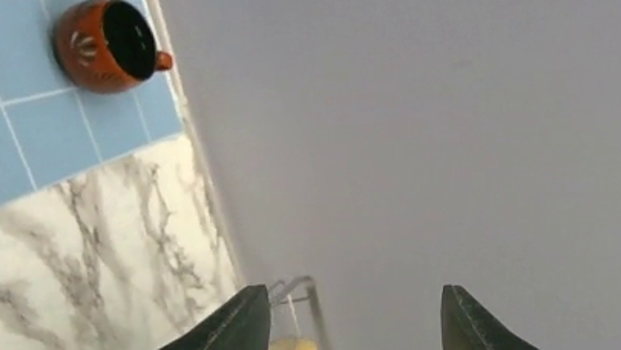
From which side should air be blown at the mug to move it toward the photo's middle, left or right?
left
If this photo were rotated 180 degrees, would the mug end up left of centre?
no
